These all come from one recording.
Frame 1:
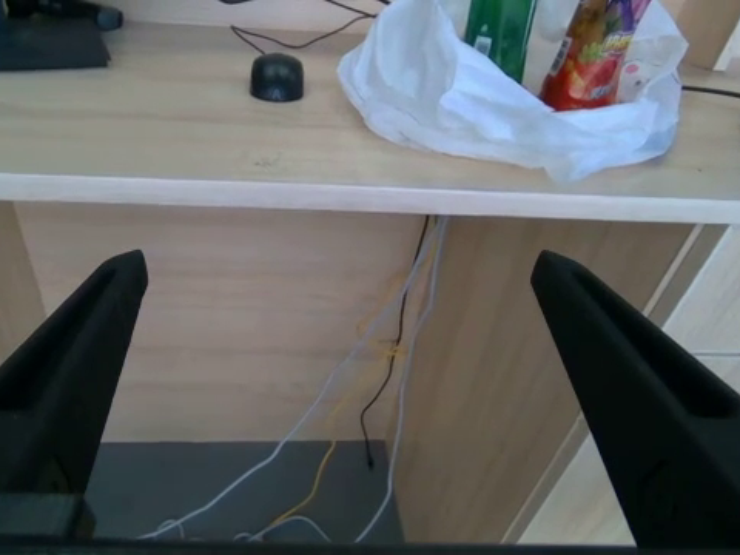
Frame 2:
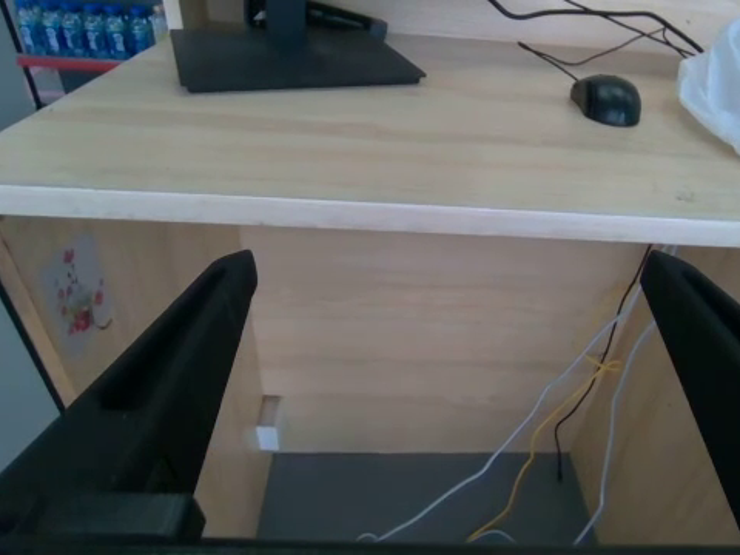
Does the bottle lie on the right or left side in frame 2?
Left
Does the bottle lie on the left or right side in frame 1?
Right
